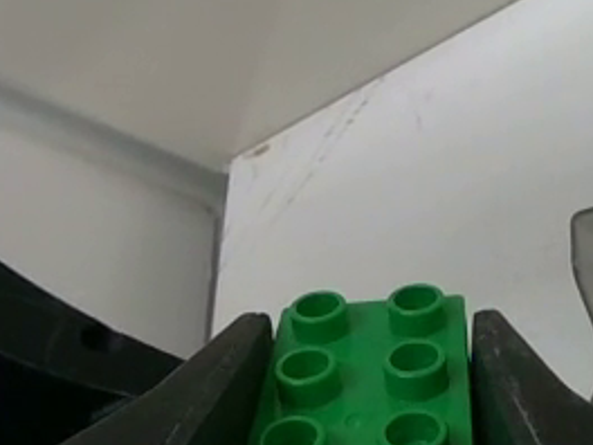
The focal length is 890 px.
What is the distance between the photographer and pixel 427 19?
714 mm

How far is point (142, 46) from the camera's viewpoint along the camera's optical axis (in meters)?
0.807

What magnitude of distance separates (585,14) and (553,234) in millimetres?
164

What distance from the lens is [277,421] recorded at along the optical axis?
11.8cm

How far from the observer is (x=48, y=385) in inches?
7.14

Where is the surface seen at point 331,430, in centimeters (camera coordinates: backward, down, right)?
(-11.8, 2.8, 0.5)

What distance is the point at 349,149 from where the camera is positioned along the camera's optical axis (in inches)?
31.51

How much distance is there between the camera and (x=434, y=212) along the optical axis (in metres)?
0.683

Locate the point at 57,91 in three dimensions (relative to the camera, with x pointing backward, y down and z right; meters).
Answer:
(-0.906, -0.130, -0.233)

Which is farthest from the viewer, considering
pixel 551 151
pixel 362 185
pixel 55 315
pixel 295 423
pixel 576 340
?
pixel 362 185

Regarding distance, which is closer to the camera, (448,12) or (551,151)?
(551,151)

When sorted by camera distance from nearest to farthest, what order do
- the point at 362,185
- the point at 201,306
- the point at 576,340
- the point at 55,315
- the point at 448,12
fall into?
the point at 55,315
the point at 576,340
the point at 448,12
the point at 362,185
the point at 201,306

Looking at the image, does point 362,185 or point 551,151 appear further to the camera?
point 362,185

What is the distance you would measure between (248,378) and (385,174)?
634 millimetres

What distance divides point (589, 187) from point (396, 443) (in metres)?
0.489

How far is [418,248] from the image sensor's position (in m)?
0.686

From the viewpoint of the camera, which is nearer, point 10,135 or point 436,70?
point 436,70

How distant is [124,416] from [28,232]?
86.9cm

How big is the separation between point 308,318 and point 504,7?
0.600 m

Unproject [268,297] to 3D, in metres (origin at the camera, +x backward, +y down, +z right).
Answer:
(-0.836, 0.070, -0.024)

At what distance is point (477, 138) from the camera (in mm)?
668

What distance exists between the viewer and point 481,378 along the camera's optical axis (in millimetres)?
117

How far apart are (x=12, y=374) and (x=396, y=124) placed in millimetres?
600
